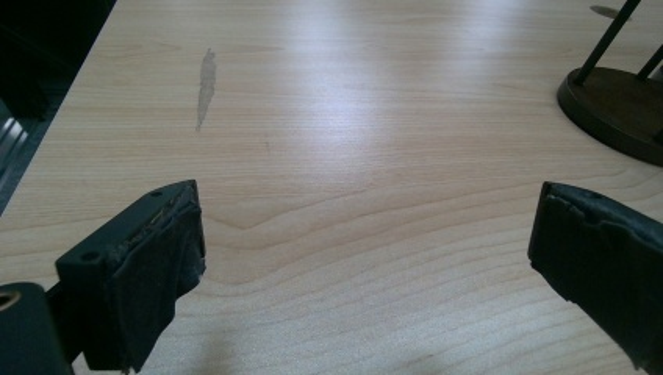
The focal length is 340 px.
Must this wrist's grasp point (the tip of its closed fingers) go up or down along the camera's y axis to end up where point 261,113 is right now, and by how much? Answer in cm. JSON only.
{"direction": "up", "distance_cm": 5.1}

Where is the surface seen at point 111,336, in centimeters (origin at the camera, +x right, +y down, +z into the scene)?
(-3.9, 2.7, 6.0)

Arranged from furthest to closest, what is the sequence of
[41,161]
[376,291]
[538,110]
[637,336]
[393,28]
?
[393,28] → [538,110] → [41,161] → [376,291] → [637,336]

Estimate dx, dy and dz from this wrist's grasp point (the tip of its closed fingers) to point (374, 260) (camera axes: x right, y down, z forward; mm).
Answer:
(8, 22, 26)

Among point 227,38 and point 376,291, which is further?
point 227,38

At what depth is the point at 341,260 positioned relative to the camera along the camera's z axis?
0.138 meters

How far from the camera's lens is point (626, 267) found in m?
0.063

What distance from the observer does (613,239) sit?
65mm

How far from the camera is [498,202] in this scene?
17.0 centimetres

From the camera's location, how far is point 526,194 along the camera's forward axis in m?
0.177

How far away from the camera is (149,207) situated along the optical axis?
75 millimetres

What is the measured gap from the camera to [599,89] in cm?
24.2

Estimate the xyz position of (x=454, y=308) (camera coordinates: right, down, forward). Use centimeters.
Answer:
(4.7, 4.6, 12.9)

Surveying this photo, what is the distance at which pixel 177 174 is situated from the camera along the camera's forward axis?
16.0cm

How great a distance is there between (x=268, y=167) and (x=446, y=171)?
9.4 centimetres

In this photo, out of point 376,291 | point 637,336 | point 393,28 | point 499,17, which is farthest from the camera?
point 499,17

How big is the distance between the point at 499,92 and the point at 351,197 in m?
0.161

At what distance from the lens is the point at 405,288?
0.434 ft

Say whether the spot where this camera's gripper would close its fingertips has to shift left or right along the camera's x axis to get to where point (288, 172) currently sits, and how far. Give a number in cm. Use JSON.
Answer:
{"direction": "left", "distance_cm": 3.1}

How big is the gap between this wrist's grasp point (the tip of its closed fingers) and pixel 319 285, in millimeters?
37

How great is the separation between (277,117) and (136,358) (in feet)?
0.497

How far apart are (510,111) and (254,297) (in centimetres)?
20.7

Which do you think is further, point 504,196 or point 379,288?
point 504,196

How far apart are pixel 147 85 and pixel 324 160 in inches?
4.79

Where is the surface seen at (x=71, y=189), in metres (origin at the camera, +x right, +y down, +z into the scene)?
(-0.113, 0.001, 0.147)

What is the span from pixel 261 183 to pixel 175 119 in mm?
68

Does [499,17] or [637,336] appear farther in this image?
[499,17]
